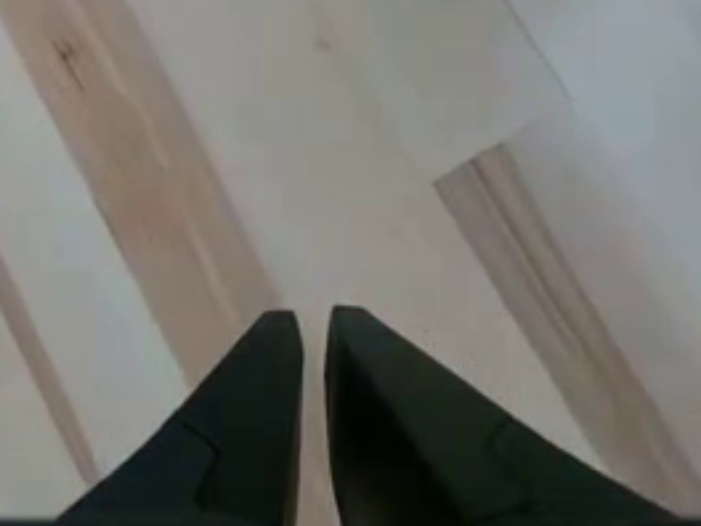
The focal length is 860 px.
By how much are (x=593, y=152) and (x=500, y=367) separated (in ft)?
0.211

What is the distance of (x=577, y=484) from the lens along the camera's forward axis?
0.221 feet

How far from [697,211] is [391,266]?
0.082 m

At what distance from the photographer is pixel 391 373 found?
3.39 inches

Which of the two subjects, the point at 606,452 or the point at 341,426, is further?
the point at 606,452

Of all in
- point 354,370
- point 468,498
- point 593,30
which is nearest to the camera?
point 468,498

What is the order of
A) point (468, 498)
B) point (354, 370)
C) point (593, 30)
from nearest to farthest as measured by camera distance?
point (468, 498) < point (354, 370) < point (593, 30)

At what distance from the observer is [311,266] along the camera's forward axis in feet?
0.833

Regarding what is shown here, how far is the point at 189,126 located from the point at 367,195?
58 mm

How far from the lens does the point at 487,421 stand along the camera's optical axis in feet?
0.254

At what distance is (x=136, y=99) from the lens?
0.852ft

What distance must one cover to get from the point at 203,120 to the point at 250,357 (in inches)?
7.08

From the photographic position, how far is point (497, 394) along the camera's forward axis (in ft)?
0.814

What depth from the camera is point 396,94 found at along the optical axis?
25.1 cm

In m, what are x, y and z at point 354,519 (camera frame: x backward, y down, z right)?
(-0.088, 0.025, 0.000)

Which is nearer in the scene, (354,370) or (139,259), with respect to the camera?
(354,370)

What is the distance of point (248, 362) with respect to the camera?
87 mm

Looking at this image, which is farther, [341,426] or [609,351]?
[609,351]

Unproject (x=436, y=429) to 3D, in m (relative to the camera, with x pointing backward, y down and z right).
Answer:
(-0.074, 0.014, 0.007)

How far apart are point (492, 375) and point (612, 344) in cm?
3.2

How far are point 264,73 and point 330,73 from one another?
2.0cm

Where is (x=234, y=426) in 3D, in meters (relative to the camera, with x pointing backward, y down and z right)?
(-0.073, 0.014, -0.010)

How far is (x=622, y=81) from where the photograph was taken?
0.800 feet
